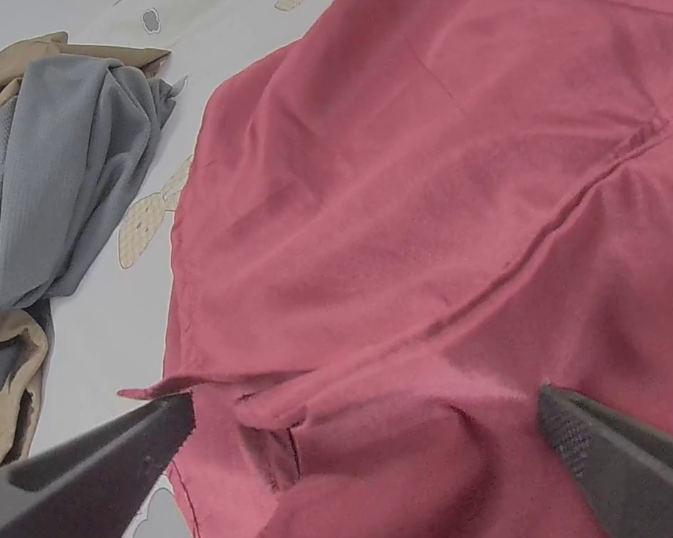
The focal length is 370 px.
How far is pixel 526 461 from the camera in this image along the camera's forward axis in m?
0.075

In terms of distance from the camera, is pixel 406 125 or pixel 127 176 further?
pixel 127 176

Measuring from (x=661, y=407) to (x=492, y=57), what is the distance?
13.0 centimetres

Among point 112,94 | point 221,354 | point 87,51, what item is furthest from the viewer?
point 87,51

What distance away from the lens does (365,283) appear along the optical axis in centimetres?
11.1

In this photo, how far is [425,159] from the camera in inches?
4.61

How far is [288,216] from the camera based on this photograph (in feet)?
0.477

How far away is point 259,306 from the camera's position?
130 millimetres

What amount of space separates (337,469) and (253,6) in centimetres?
43.7

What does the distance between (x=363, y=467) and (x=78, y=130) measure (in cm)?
26.7

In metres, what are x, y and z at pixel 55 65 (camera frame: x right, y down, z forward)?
(-0.230, -0.153, 0.226)

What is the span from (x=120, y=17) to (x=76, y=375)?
2.042ft

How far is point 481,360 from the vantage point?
8.4cm

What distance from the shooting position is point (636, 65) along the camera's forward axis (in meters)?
0.092

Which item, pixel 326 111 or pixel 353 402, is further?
pixel 326 111

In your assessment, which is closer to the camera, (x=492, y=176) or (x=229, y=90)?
(x=492, y=176)

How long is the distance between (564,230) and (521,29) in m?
0.091

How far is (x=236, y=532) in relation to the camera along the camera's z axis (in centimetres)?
10.2

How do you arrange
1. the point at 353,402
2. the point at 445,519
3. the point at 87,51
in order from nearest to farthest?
the point at 445,519 → the point at 353,402 → the point at 87,51

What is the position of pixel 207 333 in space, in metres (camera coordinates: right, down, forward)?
(-0.050, 0.025, 0.140)

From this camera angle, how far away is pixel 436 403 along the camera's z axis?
8.6 centimetres

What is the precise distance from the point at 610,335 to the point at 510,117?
0.242 feet

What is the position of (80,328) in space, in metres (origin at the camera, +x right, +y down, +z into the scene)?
(-0.161, 0.041, 0.208)
